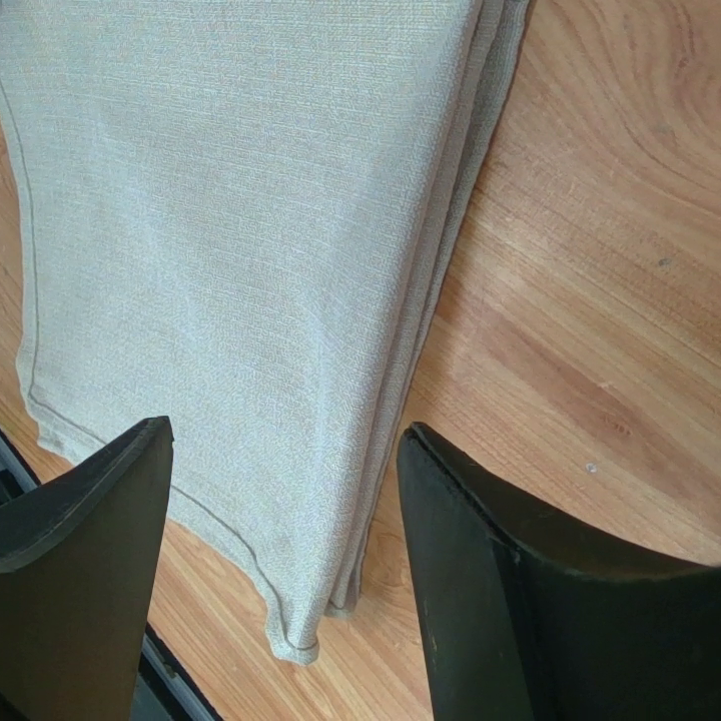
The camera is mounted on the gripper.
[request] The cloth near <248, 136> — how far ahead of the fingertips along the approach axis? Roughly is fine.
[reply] roughly 0.15 m
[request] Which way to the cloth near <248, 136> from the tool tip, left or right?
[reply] left
